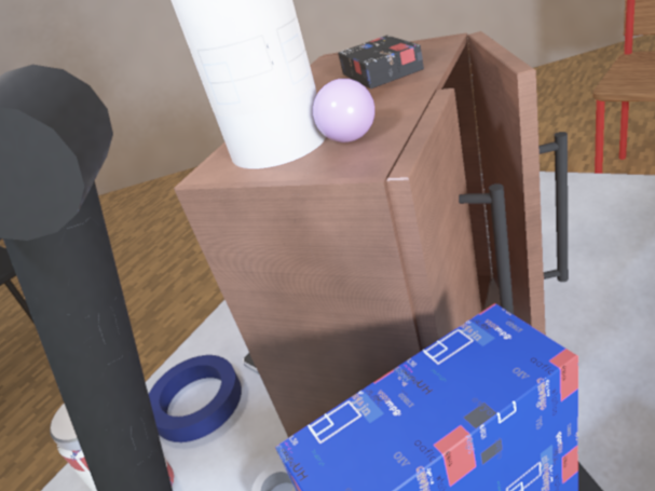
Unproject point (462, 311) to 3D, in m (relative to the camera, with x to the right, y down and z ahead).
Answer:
(0.116, 0.057, 0.462)

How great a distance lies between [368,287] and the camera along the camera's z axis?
378 millimetres

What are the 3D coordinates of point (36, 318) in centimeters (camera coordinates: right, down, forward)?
(-13.2, 3.3, 24.4)

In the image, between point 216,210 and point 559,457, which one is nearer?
point 559,457

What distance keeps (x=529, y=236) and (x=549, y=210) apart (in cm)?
33.1

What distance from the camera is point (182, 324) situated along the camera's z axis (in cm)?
215.5

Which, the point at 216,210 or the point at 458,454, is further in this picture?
the point at 216,210

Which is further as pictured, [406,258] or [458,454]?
[406,258]

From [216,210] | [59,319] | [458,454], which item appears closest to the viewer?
[59,319]

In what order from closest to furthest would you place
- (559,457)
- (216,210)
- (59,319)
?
(59,319), (559,457), (216,210)

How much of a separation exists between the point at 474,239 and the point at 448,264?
27.3cm

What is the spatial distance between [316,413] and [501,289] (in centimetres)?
20.3

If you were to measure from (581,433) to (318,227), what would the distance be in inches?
13.05

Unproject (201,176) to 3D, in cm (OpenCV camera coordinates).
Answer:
(-9.4, -5.1, 40.0)

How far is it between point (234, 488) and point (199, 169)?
327mm

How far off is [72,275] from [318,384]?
28.1cm

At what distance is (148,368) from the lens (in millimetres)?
1985

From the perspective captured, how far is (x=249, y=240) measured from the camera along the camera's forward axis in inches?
15.47

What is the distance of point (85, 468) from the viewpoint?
1.588 feet

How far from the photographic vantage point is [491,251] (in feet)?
2.190

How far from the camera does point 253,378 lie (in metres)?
0.660

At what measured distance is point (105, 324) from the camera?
0.253m

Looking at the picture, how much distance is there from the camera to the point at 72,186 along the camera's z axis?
0.201 metres
